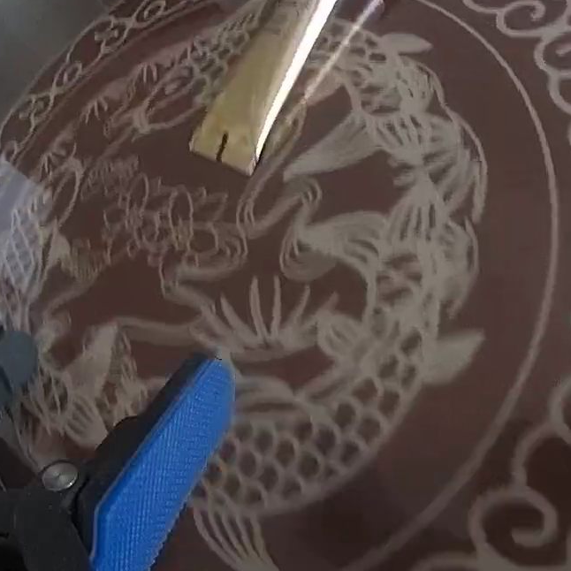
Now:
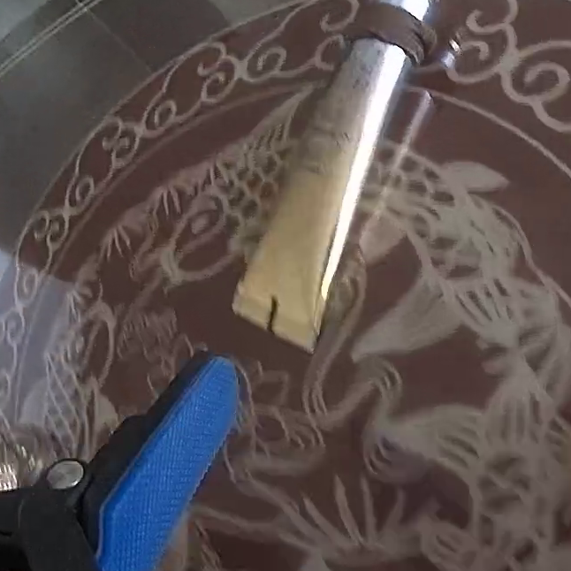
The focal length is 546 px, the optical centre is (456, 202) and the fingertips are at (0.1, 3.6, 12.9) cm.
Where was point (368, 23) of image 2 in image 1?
out of view
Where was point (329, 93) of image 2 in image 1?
out of view
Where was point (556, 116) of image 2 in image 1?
[479, 2]
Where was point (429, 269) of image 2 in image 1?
[357, 108]
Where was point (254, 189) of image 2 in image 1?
[222, 58]
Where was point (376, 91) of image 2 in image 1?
out of view
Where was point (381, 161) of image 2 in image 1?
[331, 33]
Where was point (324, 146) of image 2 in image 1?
[285, 14]
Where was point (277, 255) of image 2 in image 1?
[233, 98]
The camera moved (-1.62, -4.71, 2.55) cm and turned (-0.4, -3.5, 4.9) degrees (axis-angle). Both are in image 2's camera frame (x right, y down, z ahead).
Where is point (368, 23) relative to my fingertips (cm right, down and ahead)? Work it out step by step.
Same point in image 1: out of view, so can't triangulate
Depth: about 16.2 cm
Right of the camera: about -2.8 cm
Down from the camera: about -5.6 cm
From the fingertips = (right, down, depth) - fingertips = (-2.8, -5.6, 16.2) - (0.1, 3.6, 12.9) = (-2.9, -9.2, 3.3) cm
Between the fingers? no
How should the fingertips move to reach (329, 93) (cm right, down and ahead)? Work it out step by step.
Same point in image 1: out of view, so can't triangulate
Depth: about 16.4 cm
Right of the camera: about -4.0 cm
Down from the camera: about -3.4 cm
From the fingertips = (right, down, depth) - fingertips = (-4.0, -3.4, 16.4) - (0.1, 3.6, 12.9) = (-4.1, -7.0, 3.5) cm
Between the fingers? no
